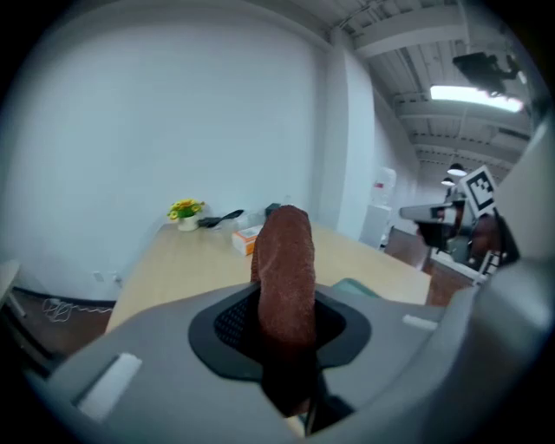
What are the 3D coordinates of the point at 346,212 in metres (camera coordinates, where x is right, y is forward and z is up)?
(0.629, 1.120, 0.065)

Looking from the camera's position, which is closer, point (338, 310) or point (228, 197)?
point (338, 310)

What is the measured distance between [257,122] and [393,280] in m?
1.097

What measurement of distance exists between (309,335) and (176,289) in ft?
1.253

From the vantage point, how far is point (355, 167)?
1.019 metres

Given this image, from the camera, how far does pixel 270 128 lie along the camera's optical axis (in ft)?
2.666

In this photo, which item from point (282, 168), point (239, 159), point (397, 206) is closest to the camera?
point (239, 159)

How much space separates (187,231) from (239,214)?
0.304m

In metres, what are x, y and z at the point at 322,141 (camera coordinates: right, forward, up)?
(0.407, 1.071, 0.714)

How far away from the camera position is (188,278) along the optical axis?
0.324 metres

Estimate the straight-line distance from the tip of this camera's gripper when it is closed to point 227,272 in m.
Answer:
0.333

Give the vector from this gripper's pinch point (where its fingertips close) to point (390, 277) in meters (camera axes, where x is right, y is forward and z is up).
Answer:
(0.397, 0.252, -0.156)

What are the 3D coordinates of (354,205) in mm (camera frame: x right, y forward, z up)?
(733, 1150, 134)

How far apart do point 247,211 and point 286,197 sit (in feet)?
1.405

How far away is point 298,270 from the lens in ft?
0.288

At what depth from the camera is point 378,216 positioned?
1.369m

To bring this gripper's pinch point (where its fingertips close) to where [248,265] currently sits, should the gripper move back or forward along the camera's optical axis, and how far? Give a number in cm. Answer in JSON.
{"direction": "forward", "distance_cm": 30.8}

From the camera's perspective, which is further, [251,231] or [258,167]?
[258,167]

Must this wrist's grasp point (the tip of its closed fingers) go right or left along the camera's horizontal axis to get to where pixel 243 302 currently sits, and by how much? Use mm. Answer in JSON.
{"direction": "left", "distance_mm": 31}

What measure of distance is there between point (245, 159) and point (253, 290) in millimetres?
864

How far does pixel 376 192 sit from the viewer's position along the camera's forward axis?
1.377 metres

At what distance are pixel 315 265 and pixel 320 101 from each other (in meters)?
1.357

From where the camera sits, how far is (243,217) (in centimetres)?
64.3

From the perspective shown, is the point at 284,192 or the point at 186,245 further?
the point at 284,192

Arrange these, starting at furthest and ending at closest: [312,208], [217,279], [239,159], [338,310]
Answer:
[312,208] → [239,159] → [217,279] → [338,310]

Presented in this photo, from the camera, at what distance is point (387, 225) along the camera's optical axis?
1330mm

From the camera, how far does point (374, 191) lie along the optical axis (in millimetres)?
1401
